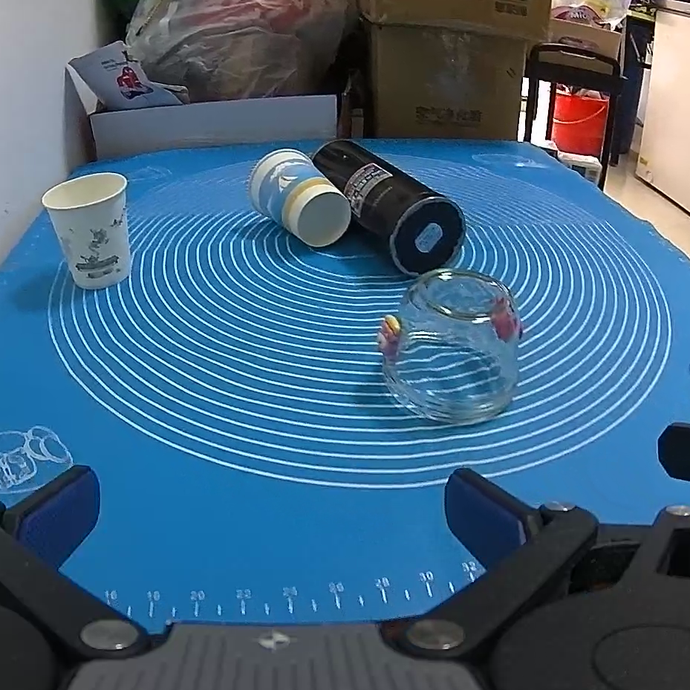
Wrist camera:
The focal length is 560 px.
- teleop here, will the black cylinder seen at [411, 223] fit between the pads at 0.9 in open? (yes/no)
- no
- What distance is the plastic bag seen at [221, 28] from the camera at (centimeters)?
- Looks like 73.9 cm.
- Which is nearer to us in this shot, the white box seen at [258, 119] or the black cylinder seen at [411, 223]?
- The black cylinder is closer to the camera.
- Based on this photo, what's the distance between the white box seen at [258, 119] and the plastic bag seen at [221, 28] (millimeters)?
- The distance is about 165 mm.
